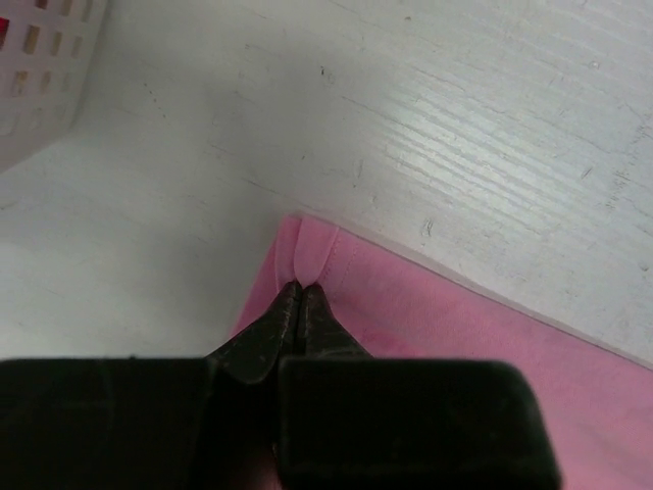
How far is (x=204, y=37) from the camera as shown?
0.13 metres

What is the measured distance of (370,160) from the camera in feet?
0.46

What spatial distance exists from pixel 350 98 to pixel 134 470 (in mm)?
128

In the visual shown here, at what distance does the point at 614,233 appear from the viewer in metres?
0.14

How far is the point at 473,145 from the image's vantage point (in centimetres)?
13.6

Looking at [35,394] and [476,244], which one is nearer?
[35,394]

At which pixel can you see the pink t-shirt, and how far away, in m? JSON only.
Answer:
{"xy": [439, 316], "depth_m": 0.153}

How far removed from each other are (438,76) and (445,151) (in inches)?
0.97

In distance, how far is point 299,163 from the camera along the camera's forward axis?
14.2 centimetres

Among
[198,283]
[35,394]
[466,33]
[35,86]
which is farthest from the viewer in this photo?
[198,283]

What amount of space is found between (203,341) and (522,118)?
0.476ft

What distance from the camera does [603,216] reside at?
0.14m

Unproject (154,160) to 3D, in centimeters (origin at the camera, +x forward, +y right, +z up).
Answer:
(14.6, -6.0, 3.2)

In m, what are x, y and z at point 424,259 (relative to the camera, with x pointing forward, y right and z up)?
(0.148, 0.039, -0.004)

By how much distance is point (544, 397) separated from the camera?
157 millimetres

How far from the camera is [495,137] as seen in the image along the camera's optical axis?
0.442 ft

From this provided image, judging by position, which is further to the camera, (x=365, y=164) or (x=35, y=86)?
(x=365, y=164)

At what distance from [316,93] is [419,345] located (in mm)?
101
